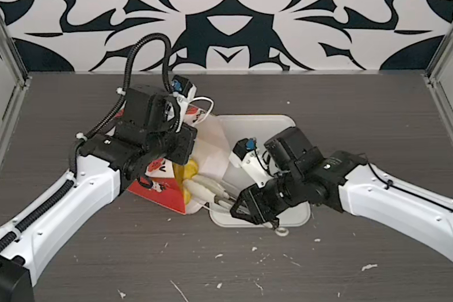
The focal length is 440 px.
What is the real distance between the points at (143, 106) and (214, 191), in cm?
31.1
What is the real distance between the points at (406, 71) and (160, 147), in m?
0.88
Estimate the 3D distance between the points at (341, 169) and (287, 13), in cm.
60.8
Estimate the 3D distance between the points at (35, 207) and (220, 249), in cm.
49.6
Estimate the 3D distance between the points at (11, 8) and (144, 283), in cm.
75.1
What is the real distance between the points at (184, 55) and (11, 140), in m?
0.51
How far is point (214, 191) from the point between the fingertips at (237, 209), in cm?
6.3
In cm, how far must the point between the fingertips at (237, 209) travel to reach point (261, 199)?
10.3
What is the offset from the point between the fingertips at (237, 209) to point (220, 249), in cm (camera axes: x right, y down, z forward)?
-3.1, 9.7, 6.2
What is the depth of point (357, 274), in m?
0.87
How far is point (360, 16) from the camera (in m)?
1.15
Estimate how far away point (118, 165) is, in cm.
57.6
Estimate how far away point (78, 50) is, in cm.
121.0
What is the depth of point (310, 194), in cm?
64.3
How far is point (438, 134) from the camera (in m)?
1.13
